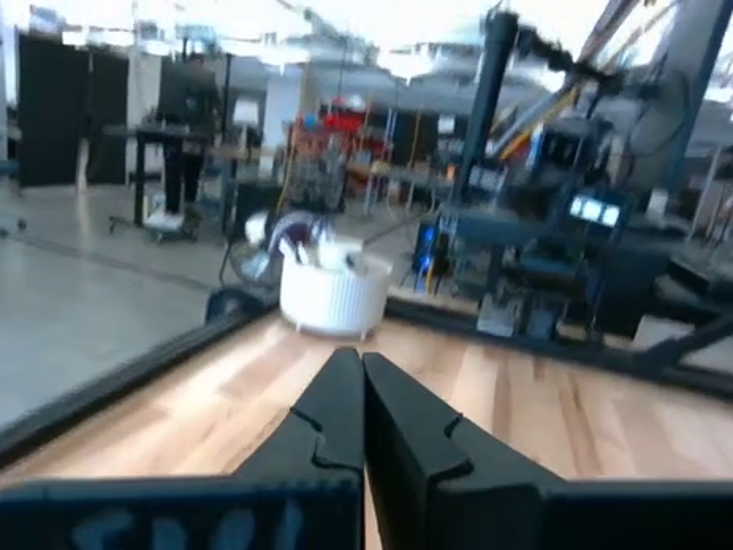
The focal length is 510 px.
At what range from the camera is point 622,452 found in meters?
0.41

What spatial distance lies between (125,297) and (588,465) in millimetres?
2274

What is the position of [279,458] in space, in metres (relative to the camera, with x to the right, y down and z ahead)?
(-0.011, 0.022, 0.061)

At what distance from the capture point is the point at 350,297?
1.697ft

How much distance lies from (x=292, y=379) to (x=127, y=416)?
13.1cm

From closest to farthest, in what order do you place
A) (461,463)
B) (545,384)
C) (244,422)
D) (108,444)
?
(461,463) < (108,444) < (244,422) < (545,384)

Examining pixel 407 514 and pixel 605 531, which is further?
pixel 407 514

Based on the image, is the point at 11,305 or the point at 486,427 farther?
the point at 11,305

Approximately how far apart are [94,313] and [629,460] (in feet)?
7.10

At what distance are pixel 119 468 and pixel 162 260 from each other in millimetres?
2627

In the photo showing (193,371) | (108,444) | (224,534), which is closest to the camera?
(224,534)

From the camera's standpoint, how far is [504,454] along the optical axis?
0.07m

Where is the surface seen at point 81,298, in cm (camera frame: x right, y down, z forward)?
(-127.9, 10.6, 218.3)

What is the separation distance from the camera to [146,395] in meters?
0.37

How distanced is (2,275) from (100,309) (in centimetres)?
59.2

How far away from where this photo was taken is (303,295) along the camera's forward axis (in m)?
0.52

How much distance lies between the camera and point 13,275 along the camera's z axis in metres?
2.27

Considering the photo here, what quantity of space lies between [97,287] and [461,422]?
2573mm

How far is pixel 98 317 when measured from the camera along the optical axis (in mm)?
2066

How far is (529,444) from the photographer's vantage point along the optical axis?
39.9cm

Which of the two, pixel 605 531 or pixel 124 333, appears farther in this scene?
pixel 124 333

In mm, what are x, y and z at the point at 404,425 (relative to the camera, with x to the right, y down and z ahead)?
(5, 21, 73)

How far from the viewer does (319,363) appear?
0.45 meters
